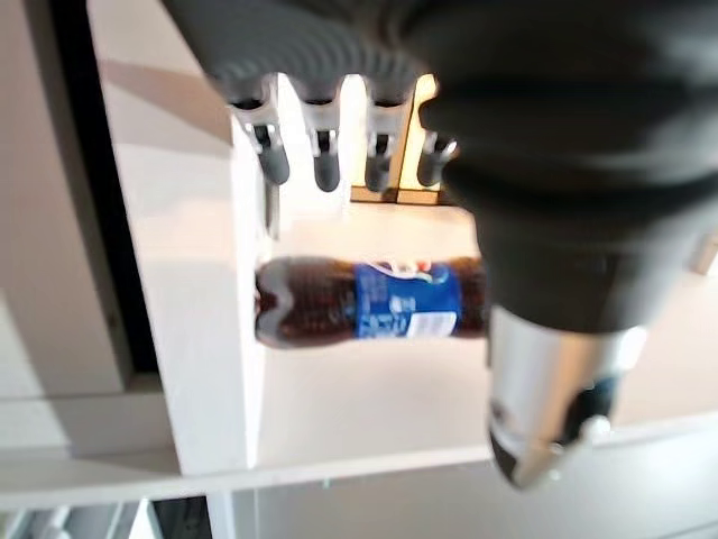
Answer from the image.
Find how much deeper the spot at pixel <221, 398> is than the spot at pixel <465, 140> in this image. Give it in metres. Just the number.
0.120

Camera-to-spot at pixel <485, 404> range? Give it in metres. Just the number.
0.271

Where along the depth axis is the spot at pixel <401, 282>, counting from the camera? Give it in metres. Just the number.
0.229

